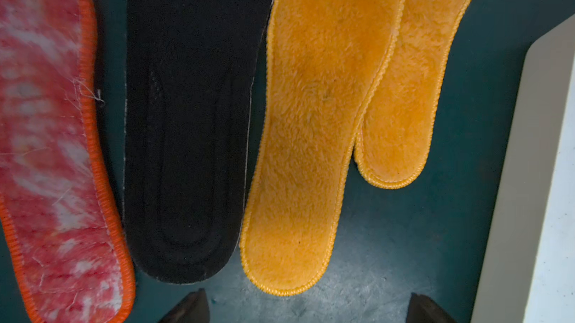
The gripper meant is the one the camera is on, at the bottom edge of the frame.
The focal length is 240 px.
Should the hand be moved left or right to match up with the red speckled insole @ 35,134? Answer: left
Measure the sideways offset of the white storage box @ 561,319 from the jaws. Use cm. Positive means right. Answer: +20.7
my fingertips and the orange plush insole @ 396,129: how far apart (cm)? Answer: 11.6
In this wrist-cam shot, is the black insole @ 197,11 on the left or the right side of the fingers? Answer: left
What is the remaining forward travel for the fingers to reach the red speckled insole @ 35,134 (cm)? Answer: 5.9
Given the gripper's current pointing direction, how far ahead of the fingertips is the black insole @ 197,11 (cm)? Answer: 9.9
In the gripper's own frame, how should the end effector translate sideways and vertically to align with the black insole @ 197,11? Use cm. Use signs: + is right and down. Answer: -6.4, -10.5
